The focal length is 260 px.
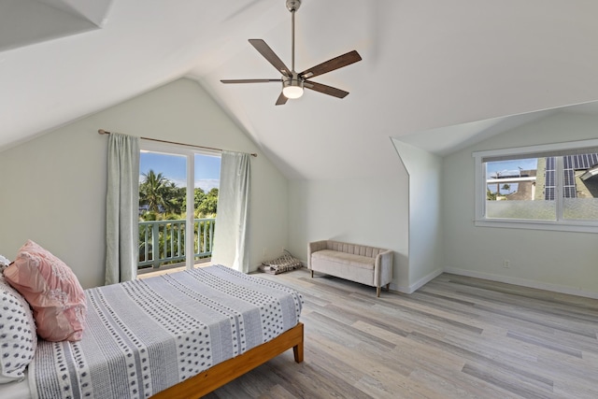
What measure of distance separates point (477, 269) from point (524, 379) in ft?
9.17

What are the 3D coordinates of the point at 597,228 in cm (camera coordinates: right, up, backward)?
(398, -39, -353)

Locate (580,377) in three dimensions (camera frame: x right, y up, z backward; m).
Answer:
(2.16, -1.37, -2.03)

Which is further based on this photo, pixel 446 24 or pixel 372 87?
pixel 372 87

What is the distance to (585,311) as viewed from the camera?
3.15 metres

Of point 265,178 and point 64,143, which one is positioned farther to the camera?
point 265,178

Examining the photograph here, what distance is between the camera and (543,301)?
348cm

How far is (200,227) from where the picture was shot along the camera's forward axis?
492 centimetres

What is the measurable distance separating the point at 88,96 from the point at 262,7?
1698 millimetres

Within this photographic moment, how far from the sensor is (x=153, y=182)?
389 cm

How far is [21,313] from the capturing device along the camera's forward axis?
1300 millimetres

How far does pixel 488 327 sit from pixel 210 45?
4071 mm

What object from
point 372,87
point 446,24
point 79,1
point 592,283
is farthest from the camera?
point 592,283

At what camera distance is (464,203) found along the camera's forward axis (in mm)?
4613

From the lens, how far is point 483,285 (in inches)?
161

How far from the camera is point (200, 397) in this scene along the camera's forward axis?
1710mm

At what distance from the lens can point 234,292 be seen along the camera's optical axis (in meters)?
2.25

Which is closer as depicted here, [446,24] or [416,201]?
[446,24]

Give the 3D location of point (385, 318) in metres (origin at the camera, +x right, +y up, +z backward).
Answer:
(0.99, -1.35, -3.02)

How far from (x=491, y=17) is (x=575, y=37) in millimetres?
587

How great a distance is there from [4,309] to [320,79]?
304 cm

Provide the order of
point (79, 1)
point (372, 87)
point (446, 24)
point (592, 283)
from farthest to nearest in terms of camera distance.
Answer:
point (592, 283) > point (372, 87) > point (446, 24) > point (79, 1)

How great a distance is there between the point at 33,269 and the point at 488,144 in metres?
5.59
